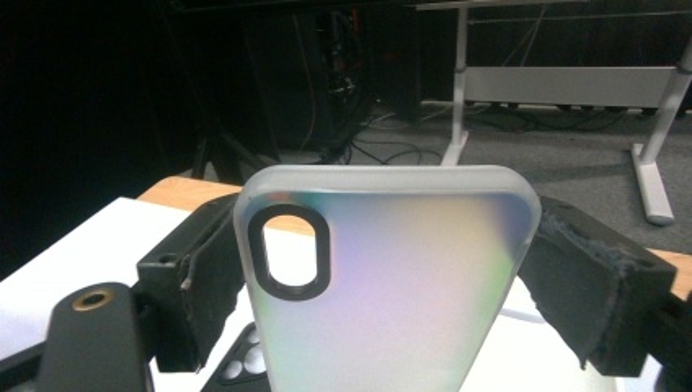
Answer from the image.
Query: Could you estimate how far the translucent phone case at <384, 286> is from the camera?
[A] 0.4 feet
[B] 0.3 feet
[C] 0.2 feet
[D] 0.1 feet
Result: [B] 0.3 feet
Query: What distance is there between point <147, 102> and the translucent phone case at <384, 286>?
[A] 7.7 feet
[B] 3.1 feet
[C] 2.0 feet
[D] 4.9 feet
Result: [D] 4.9 feet
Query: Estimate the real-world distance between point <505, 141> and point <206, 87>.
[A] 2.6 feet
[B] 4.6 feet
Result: [B] 4.6 feet
